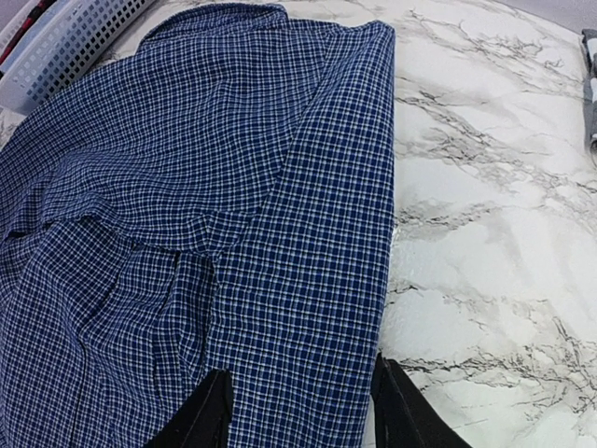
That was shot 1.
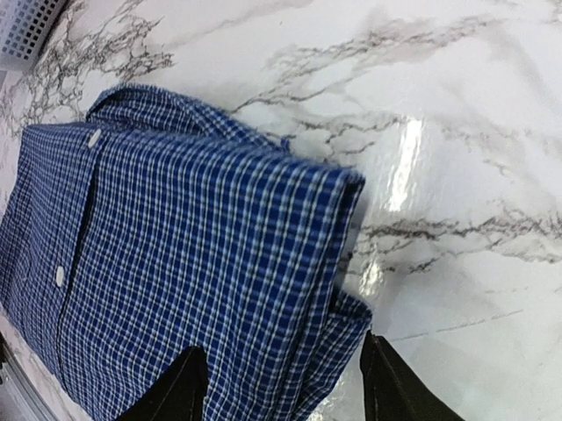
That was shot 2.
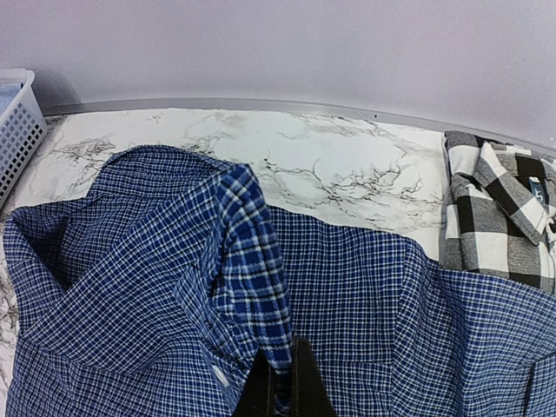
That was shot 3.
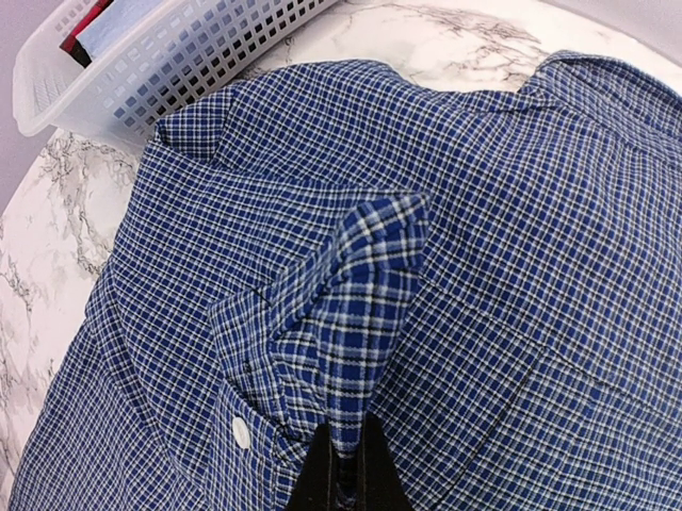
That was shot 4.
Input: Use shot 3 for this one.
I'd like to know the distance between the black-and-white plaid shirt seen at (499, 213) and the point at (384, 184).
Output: about 12.4 cm
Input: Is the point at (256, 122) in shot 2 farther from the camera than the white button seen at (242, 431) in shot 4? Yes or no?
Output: yes
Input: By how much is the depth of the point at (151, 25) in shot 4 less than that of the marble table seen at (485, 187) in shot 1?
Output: 3.9 cm
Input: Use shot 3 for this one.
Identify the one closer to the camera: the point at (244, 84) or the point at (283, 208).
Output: the point at (283, 208)
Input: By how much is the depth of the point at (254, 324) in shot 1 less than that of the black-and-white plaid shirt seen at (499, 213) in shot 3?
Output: 4.3 cm
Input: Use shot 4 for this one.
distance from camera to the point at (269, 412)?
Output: about 12.1 cm
